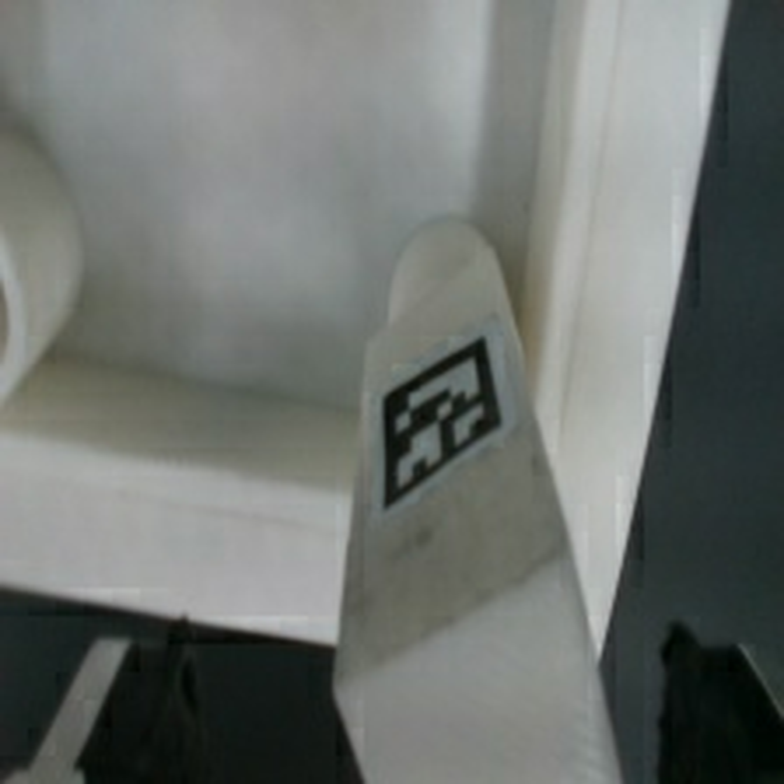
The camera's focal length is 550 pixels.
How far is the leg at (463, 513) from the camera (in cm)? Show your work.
Actual size ≈ 3.2 cm
Opposite edges: (351, 534), (558, 497)
Size in the image = √((558 - 351)² + (534 - 497)²) = 210 px
Depth = focal length × actual size / size in the image = 550 × 3.2 / 210 = 8.4 cm
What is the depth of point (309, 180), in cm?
14.5
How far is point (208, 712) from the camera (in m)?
0.192
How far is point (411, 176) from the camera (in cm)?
14.5
